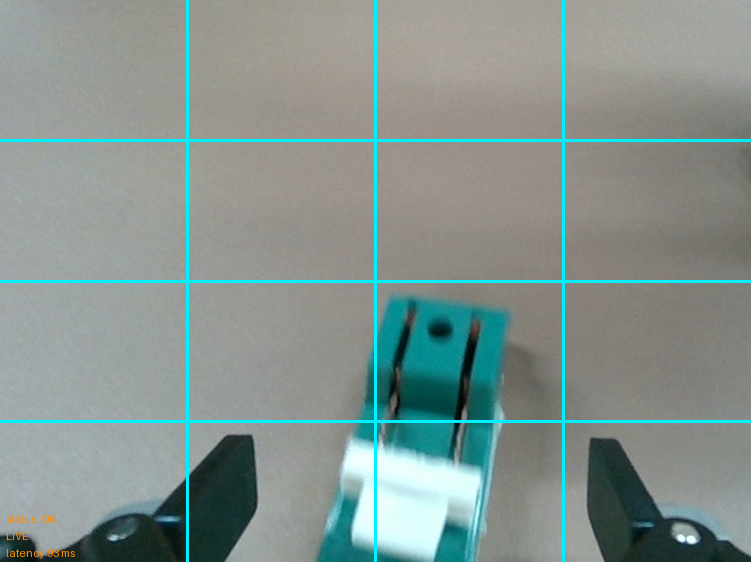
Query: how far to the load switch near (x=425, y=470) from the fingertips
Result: 0.3 in
